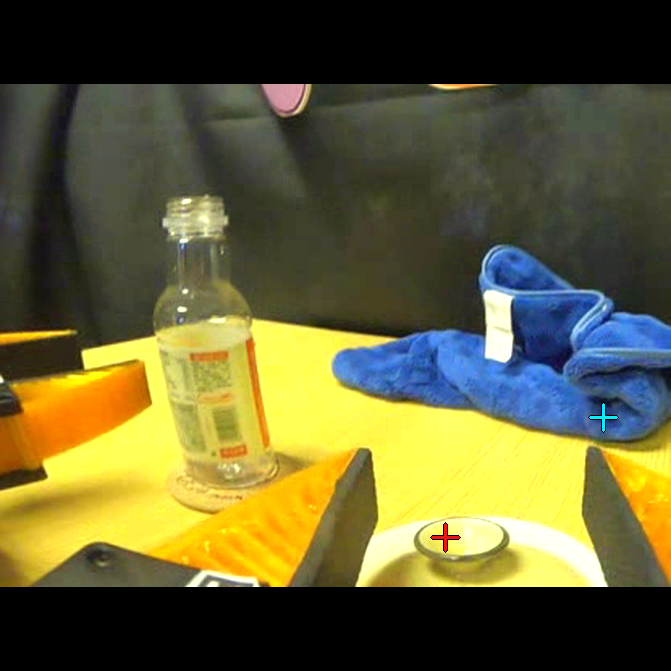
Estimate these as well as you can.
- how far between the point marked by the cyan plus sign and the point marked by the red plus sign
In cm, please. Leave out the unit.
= 23.4
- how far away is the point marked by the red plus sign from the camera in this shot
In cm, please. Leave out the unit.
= 16.7
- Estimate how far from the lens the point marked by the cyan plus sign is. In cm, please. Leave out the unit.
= 34.1
